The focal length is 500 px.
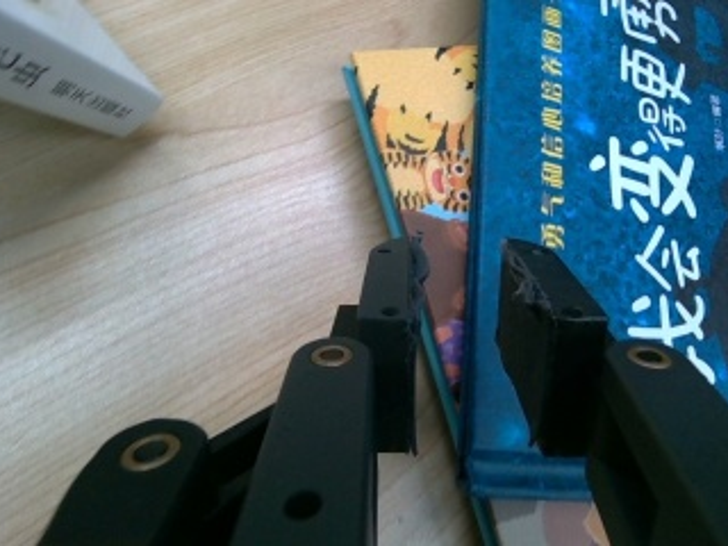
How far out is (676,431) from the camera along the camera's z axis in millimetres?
54

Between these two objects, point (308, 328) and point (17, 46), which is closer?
point (17, 46)

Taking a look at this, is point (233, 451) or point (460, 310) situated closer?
point (233, 451)

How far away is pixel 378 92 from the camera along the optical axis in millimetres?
139

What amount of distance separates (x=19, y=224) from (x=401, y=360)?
0.343 ft

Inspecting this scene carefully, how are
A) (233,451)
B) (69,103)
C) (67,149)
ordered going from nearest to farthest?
(233,451) < (69,103) < (67,149)

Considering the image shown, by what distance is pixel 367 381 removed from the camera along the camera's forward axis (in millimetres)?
66

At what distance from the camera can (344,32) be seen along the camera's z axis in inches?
6.40

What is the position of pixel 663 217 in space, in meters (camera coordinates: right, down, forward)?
(0.089, -0.017, 0.140)

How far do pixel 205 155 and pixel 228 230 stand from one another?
23mm

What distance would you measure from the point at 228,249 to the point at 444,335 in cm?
6.2

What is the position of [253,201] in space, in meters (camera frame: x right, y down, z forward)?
(-0.030, -0.020, 0.142)

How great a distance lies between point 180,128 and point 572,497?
0.14m

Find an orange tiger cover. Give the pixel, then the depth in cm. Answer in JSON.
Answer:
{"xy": [428, 112], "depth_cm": 14.1}

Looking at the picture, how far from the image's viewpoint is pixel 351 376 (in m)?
0.07

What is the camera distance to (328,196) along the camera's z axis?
5.80 inches

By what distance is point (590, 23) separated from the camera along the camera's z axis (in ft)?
0.51

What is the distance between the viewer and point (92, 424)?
11.9cm
